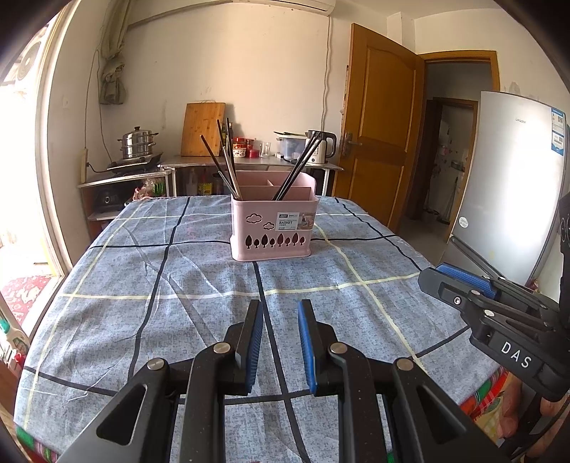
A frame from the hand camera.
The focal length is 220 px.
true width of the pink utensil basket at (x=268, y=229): 14.1 cm
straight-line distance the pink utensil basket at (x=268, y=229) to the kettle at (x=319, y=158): 115.5 cm
